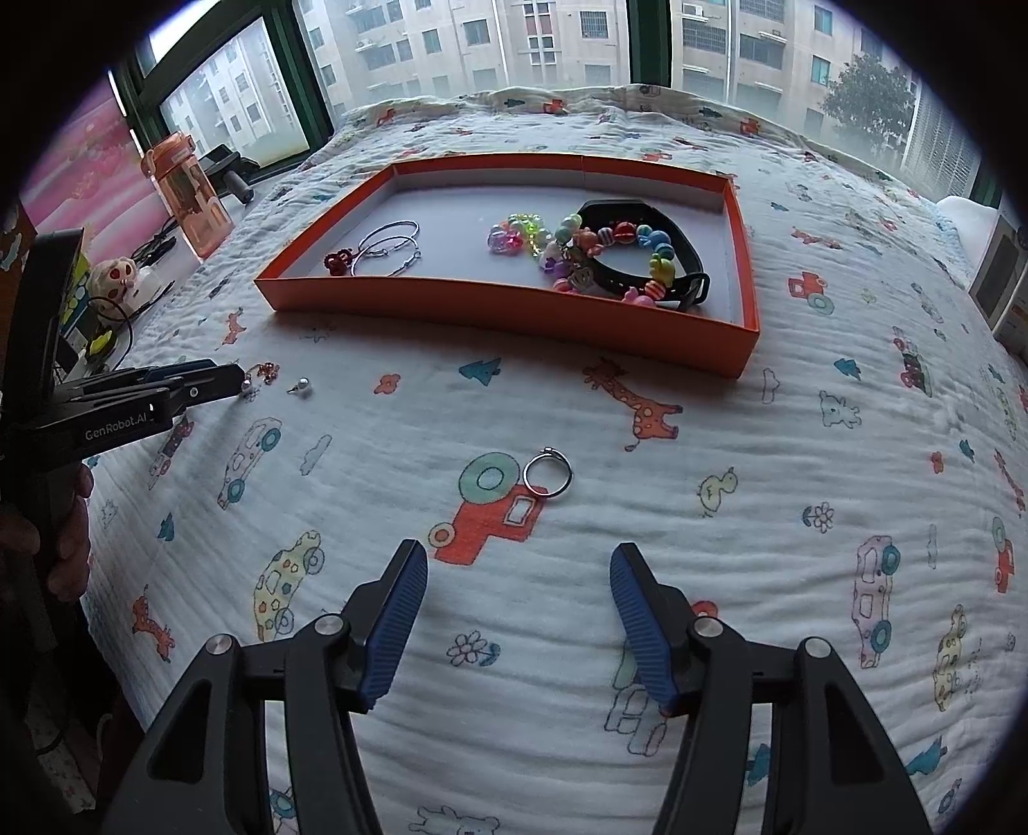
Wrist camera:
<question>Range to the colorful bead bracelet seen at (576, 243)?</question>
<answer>18.2 cm</answer>
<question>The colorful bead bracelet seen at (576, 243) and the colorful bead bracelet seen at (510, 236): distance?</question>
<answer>5.6 cm</answer>
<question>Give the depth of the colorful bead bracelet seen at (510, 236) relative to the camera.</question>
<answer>21.9 cm</answer>
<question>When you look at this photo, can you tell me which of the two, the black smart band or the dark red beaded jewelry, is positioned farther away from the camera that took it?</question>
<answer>the dark red beaded jewelry</answer>
